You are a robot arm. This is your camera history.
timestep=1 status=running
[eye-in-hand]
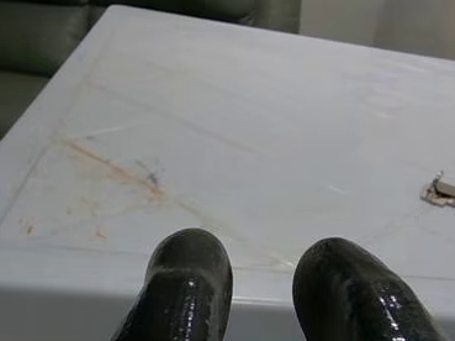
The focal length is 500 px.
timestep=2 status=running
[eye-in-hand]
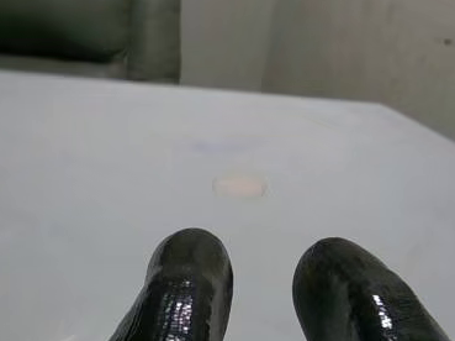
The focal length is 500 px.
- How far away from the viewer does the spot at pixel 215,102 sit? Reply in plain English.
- It's about 90 cm away.
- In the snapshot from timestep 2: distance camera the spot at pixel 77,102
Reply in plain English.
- 83 cm from the camera.
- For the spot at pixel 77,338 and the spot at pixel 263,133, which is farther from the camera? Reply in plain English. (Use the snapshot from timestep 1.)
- The spot at pixel 263,133 is further away.
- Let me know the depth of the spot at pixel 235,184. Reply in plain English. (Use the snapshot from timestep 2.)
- I'd say 48 cm.
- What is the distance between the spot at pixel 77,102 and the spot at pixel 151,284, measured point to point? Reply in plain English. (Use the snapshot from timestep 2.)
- Estimated: 81 cm.
